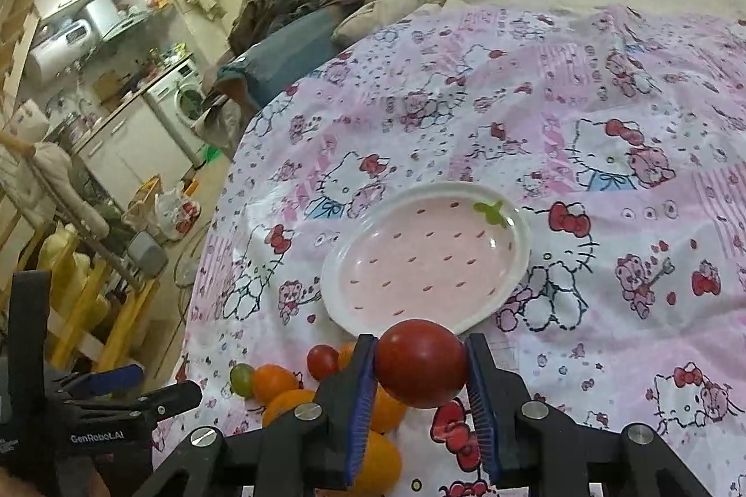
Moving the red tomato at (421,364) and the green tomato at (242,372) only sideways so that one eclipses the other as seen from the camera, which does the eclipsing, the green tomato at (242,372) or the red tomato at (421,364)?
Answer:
the red tomato
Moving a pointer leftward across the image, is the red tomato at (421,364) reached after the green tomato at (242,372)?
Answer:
no
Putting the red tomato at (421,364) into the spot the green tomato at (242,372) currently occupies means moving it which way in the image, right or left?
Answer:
left
